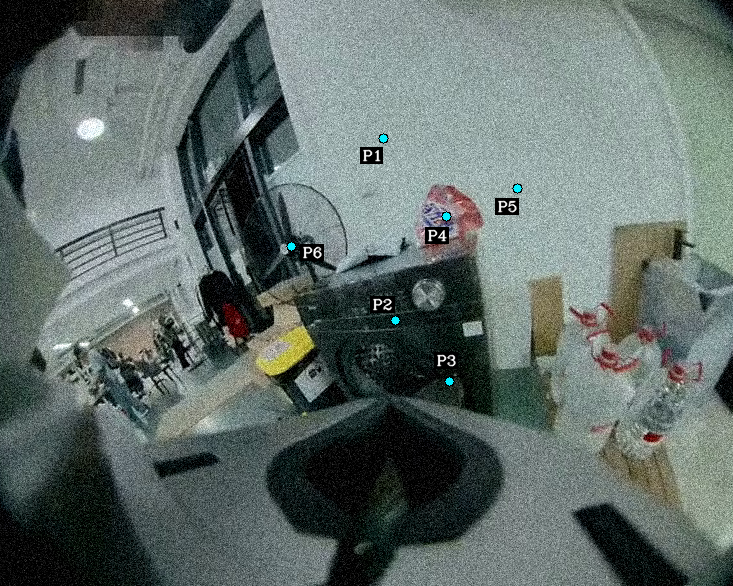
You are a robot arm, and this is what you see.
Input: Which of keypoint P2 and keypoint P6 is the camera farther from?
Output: Keypoint P6
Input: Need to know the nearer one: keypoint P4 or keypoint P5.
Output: Keypoint P4
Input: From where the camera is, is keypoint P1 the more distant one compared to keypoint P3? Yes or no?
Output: Yes
